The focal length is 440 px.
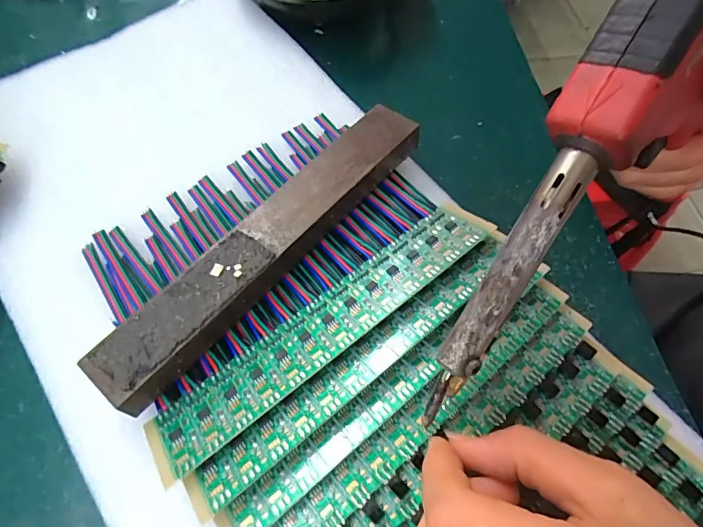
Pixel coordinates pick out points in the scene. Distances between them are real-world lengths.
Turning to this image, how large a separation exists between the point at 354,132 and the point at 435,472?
16.4 centimetres

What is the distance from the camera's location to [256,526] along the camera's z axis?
0.153 metres

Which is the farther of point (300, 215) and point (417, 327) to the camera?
point (300, 215)

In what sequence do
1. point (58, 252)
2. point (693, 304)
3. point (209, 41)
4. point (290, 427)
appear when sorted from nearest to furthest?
point (290, 427), point (58, 252), point (209, 41), point (693, 304)

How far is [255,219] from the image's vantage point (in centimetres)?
20.4

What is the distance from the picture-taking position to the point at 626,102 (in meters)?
0.134

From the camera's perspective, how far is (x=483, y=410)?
0.178 m

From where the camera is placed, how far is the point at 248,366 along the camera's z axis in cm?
18.2

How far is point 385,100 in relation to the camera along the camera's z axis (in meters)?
0.291

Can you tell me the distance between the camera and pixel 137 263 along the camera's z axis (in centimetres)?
21.4

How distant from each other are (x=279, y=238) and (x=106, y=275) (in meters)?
0.087

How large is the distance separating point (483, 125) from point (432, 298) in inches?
5.69

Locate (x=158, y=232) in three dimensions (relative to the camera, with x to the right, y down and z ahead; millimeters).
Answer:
(-97, -16, 223)

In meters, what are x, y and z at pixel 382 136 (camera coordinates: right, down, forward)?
(0.016, -0.066, 0.229)

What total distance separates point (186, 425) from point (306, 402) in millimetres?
47

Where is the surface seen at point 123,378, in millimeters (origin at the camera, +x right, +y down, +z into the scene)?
(-86, 43, 168)

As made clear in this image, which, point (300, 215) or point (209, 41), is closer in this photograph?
point (300, 215)

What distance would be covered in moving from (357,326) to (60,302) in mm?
144

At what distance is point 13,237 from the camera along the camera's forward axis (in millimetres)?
222

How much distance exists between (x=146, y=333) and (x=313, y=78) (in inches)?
7.29

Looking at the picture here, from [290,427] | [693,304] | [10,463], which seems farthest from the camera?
[693,304]

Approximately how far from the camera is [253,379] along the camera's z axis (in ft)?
0.581

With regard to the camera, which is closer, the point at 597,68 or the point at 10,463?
the point at 597,68
